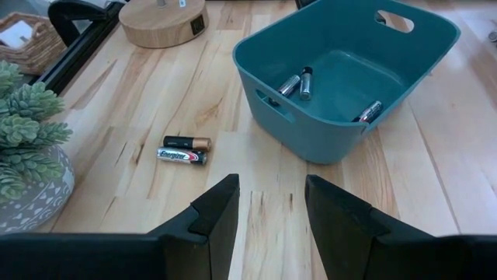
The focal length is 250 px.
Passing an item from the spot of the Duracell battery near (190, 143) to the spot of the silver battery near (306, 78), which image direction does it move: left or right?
Right.

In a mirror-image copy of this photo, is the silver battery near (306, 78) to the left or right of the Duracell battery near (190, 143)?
Left.

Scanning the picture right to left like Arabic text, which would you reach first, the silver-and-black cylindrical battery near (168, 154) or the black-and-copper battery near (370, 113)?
The black-and-copper battery.

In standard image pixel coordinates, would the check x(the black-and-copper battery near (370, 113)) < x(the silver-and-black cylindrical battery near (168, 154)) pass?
No.

